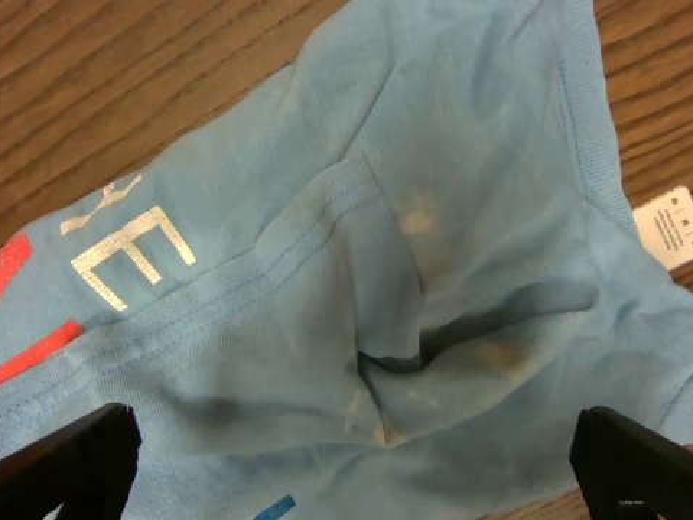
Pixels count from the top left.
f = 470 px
Estimate depth: the spot at (404, 376). In centimeters, please. 16.0 centimetres
Along the viewing direction, how far away is the spot at (422, 93)? In centimeters, please. 15.1 centimetres
What's the depth to the spot at (435, 208)? In centimeters, please. 15.8 centimetres
